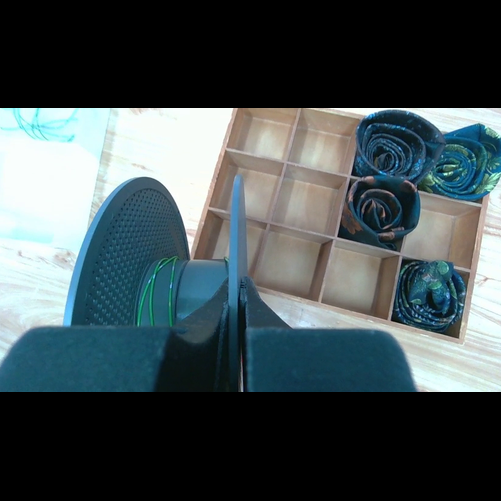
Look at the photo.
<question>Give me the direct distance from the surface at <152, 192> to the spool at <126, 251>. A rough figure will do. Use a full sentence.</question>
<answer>Measured in 3D, the distance from the surface at <152, 192> to the spool at <126, 251> is 0.05 m.</answer>
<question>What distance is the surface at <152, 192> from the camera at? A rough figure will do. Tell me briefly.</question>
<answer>The depth at the surface at <152, 192> is 0.17 m.</answer>
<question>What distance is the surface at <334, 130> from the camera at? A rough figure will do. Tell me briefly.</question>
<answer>The surface at <334, 130> sits 0.38 m from the camera.</answer>
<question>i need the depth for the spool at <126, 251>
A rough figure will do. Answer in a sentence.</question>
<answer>The camera's distance to the spool at <126, 251> comes out to 0.14 m.</answer>
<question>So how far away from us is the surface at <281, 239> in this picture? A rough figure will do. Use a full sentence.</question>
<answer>The surface at <281, 239> has a depth from the camera of 0.38 m.</answer>
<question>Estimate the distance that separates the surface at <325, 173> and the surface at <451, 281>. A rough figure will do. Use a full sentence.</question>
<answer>From the surface at <325, 173> to the surface at <451, 281> it is 0.20 m.</answer>
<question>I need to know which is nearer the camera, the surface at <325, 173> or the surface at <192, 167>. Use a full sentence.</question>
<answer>Between the surface at <192, 167> and the surface at <325, 173>, the nearer to the camera turns out to be the surface at <325, 173>.</answer>
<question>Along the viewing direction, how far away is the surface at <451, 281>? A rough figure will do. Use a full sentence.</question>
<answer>The surface at <451, 281> has a depth from the camera of 0.30 m.</answer>
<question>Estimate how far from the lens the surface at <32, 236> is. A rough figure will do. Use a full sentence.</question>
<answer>The surface at <32, 236> appears at a camera distance of 0.40 m.</answer>
